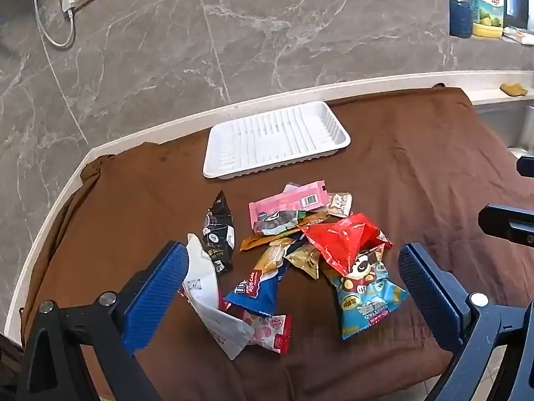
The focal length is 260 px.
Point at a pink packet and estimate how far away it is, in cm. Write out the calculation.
Pixel: (311, 196)
Endpoints: (249, 215), (326, 192)
Apparent size = sqrt((326 - 249)^2 + (215 - 192)^2) = 80 px
Real size ≈ 12.6 cm
Depth = focal length * real size / apparent size = 260 * 12.6 / 80 = 41.0 cm
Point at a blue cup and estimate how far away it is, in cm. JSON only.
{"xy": [460, 9], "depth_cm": 50.5}
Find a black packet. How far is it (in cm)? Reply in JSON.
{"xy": [218, 224], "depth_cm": 37.6}
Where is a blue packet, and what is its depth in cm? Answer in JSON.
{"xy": [366, 294], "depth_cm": 24.8}
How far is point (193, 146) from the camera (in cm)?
59.9
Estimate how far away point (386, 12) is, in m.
0.509
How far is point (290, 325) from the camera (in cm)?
26.3
